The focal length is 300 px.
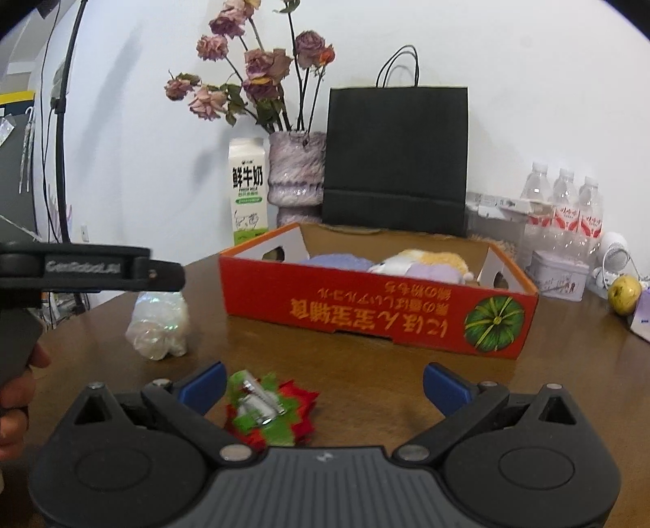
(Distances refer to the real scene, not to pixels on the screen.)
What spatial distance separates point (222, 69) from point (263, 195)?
465 millimetres

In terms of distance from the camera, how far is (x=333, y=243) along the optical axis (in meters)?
0.51

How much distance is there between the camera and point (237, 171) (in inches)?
20.98

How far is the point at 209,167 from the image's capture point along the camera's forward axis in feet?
2.48

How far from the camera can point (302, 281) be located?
0.29 m

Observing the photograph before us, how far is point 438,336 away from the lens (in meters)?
0.27

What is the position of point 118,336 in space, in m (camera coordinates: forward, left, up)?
(0.287, 0.240, -0.050)

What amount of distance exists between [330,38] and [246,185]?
412 millimetres

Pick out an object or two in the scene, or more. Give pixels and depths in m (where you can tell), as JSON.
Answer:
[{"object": "red cardboard box", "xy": [378, 305], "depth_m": 0.279}, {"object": "metal clip", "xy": [268, 411]}, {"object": "yellow-green fruit", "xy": [626, 293]}, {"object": "tin", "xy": [559, 274], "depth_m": 0.396}]

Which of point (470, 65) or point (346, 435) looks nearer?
point (346, 435)

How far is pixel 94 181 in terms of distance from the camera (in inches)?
39.95

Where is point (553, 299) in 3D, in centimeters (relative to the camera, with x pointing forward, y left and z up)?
(40.2, -38.1, -1.1)

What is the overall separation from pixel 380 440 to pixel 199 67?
98.7 centimetres

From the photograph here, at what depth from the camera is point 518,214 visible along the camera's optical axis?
1.338 feet

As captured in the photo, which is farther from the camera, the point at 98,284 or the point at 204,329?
the point at 204,329

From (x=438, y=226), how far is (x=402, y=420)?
1.223 ft

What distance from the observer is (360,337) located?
0.30 m

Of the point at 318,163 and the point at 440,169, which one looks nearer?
the point at 440,169
